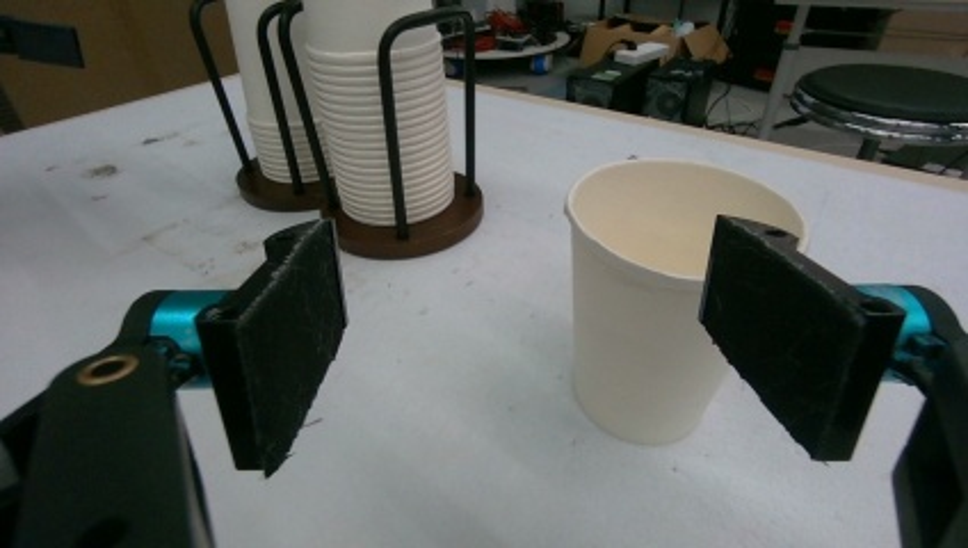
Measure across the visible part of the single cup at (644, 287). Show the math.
Physical size ≈ 10.5 cm
Edges: (578, 402), (715, 167)
Size in the image = sqrt((715 - 578)^2 + (402 - 167)^2) = 272 px
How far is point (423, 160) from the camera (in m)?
0.290
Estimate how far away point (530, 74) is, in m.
3.061
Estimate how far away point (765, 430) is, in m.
0.196
